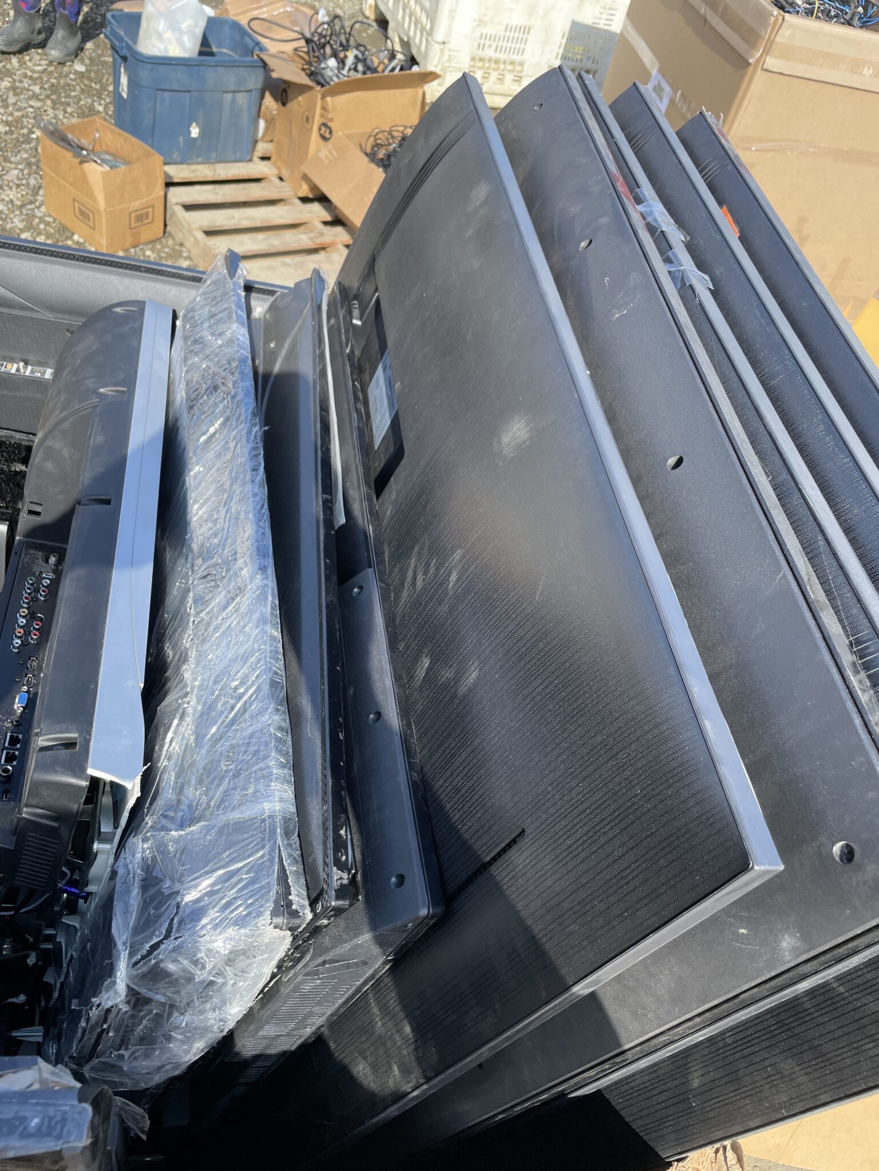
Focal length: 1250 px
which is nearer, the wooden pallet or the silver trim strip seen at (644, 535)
silver trim strip
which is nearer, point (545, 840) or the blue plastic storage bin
point (545, 840)
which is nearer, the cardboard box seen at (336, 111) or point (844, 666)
point (844, 666)
